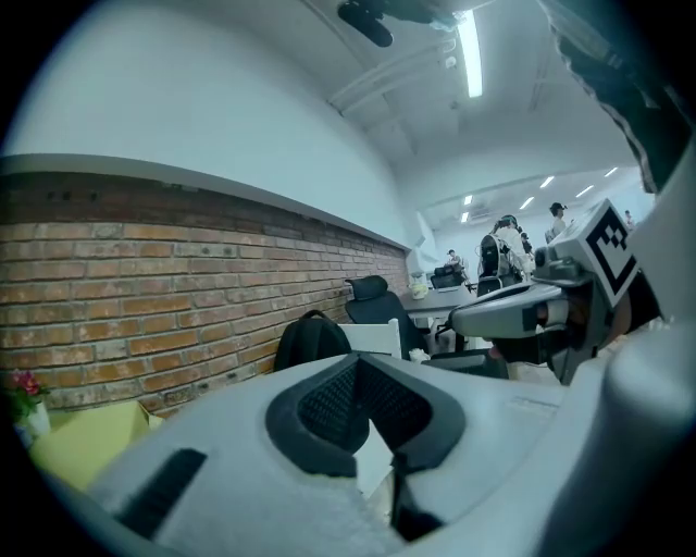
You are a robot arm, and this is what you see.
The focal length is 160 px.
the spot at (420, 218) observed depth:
266.2 cm
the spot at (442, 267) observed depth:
263.9 cm
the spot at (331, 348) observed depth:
51.3 cm
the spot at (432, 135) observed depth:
210.3 cm
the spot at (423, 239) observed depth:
261.2 cm
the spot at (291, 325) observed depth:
60.1 cm
